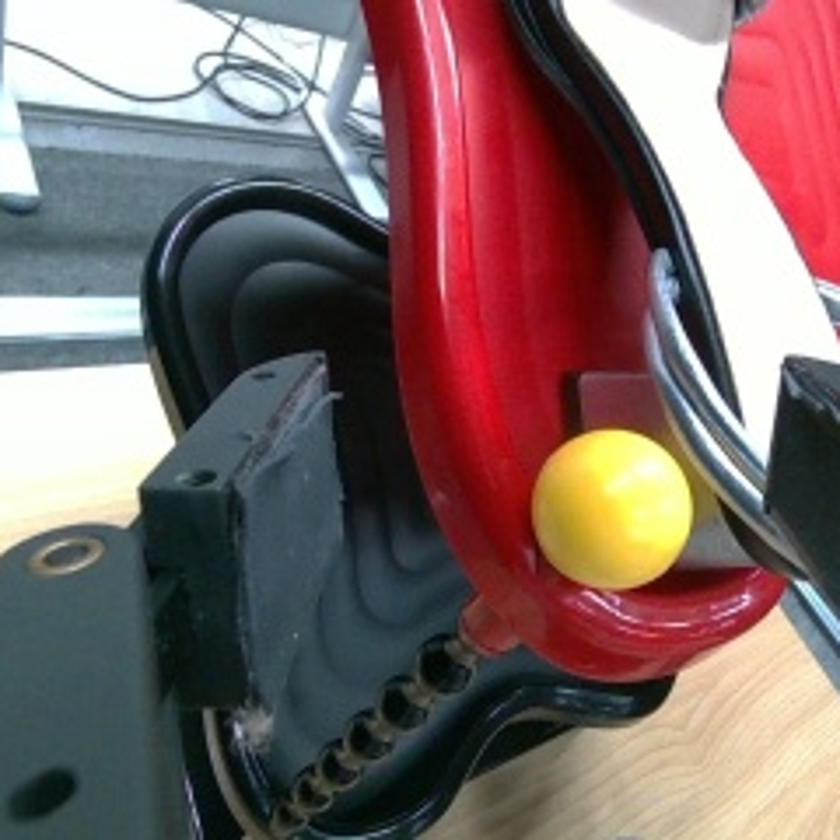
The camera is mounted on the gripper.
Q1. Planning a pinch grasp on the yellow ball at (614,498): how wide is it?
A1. Around 0.030 m, I'd say.

